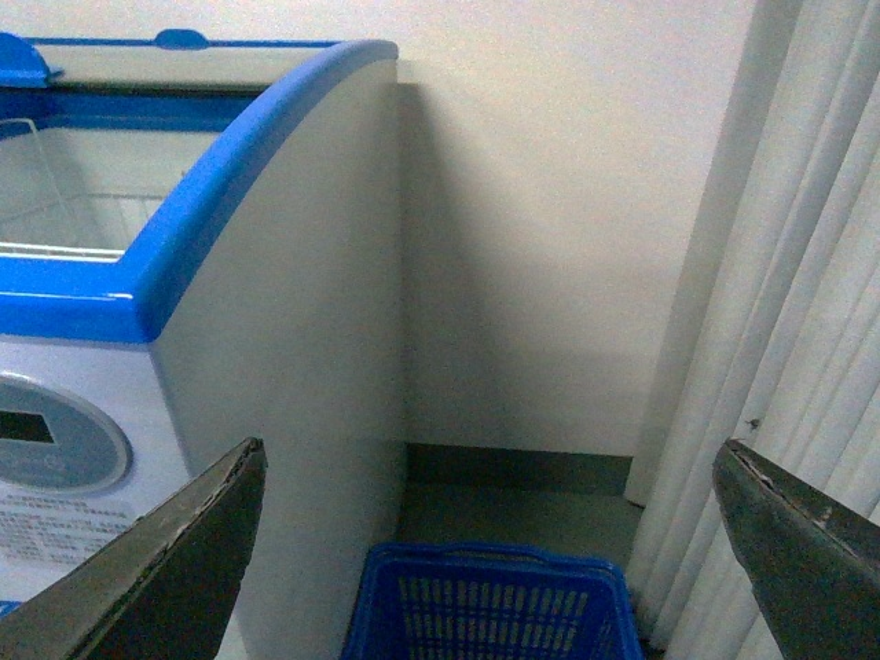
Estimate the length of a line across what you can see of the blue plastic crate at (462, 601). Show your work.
Physical size ≈ 31.1 cm
Edge pixels: (358, 601), (627, 601)
Apparent size = 627 - 358 = 269 px
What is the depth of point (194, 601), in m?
0.08
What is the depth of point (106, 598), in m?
0.06
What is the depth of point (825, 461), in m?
0.45
